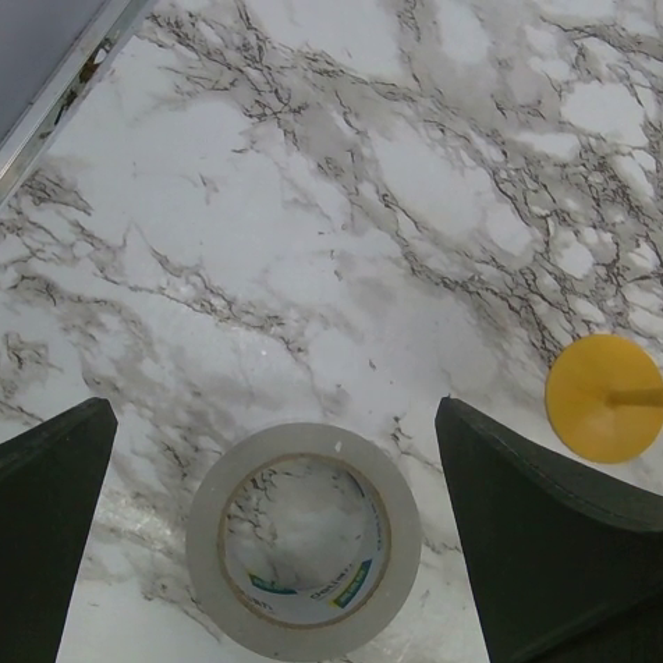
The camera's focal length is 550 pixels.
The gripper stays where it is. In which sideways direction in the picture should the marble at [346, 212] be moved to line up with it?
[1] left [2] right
[1]
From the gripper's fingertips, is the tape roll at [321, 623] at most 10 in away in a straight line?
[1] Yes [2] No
[1]
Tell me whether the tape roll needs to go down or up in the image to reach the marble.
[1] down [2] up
[2]
